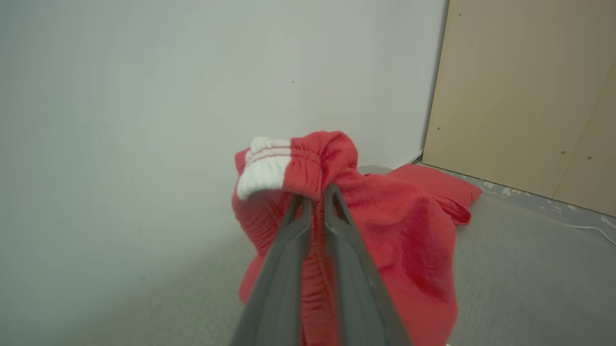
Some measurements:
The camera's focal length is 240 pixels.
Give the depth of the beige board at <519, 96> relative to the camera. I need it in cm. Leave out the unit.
90.5
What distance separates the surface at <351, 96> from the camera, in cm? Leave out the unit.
69.5
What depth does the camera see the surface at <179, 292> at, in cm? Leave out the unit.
29.3
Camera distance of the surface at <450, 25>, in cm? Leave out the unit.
99.9
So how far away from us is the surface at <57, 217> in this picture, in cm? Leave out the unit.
30.8
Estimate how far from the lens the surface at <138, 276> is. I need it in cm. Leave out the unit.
40.5
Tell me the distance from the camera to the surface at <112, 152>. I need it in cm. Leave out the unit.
33.6
